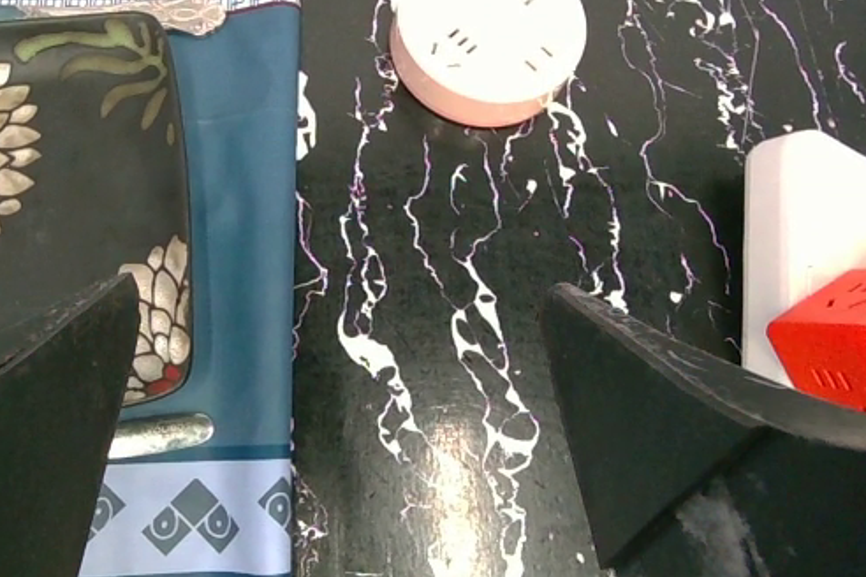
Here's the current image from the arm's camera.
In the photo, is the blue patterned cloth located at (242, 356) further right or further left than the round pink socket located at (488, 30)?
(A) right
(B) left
(B) left
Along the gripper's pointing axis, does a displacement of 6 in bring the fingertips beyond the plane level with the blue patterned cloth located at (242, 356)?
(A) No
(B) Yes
(B) Yes
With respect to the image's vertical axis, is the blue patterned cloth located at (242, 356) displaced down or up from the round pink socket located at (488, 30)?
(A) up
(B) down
(B) down
